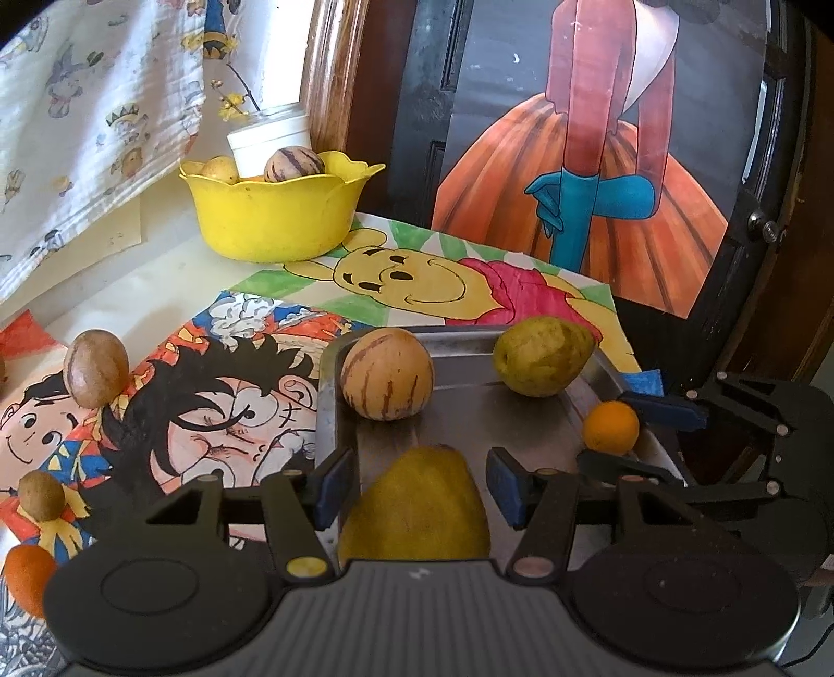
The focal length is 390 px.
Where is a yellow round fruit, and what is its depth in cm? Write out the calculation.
Pixel: (386, 370)
Opposite edges: (387, 327), (387, 420)
Span in pixels = 420 - 327 = 93 px
Real span: about 5.0 cm
Distance = focal length * real span / span in pixels = 390 * 5.0 / 93 = 21.0 cm
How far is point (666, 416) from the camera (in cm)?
18.7
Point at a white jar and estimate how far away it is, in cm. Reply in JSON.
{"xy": [270, 130], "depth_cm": 28.1}
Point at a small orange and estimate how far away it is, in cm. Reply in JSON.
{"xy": [612, 426], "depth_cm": 19.3}
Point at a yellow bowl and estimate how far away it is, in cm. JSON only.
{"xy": [253, 220], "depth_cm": 30.2}
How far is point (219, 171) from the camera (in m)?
0.316
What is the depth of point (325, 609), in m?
0.048
